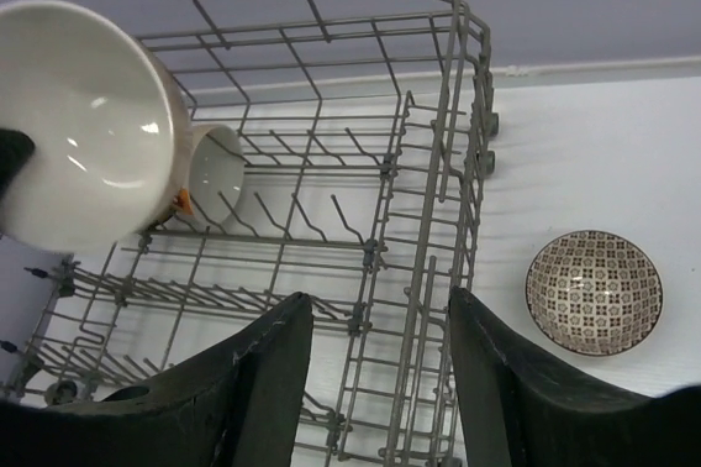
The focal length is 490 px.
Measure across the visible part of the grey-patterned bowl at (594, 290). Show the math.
Real span ~ 11.8 cm
Opposite edges: (525, 293), (662, 293)
Span in pixels = 662 - 525 = 137 px
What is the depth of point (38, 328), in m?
0.586
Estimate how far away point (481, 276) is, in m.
0.523
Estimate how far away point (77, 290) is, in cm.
59.9
